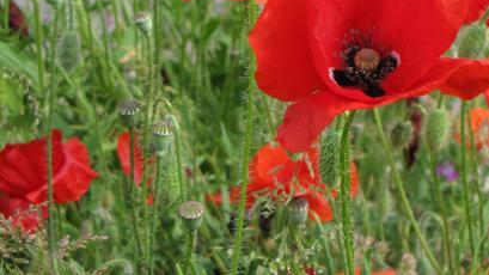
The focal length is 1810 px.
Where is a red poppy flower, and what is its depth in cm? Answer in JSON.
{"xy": [362, 35], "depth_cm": 58.6}
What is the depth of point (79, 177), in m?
0.741
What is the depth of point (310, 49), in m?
0.560
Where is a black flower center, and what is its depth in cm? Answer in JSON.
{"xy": [364, 65], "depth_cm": 58.3}
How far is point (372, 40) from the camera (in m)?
0.584
